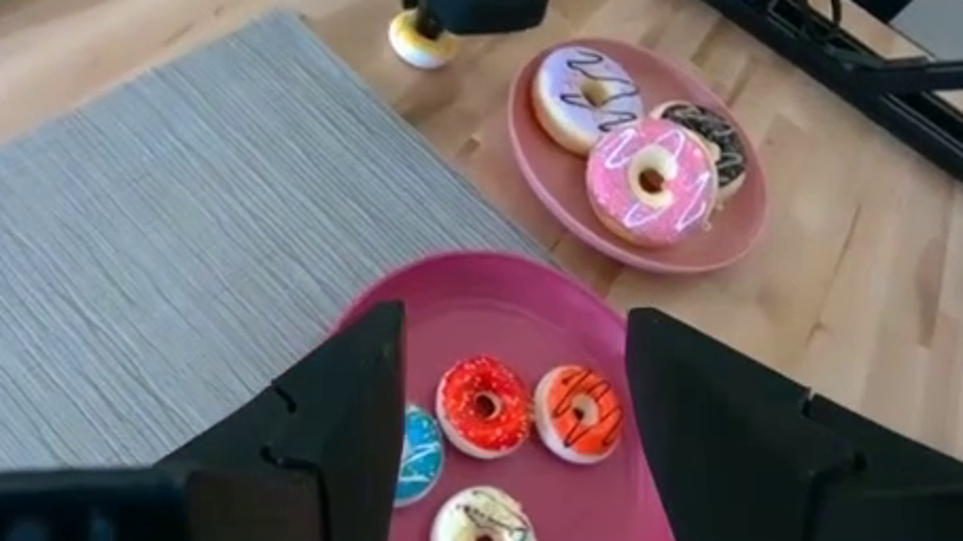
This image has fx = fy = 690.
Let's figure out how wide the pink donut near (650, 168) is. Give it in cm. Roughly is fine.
Roughly 8 centimeters.

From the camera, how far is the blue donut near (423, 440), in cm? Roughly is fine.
Roughly 32 centimeters.

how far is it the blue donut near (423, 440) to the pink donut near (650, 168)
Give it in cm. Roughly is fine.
Roughly 23 centimeters.

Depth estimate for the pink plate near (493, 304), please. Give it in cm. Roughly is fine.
Roughly 39 centimeters.

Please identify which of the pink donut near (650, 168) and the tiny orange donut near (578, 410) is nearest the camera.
The tiny orange donut.

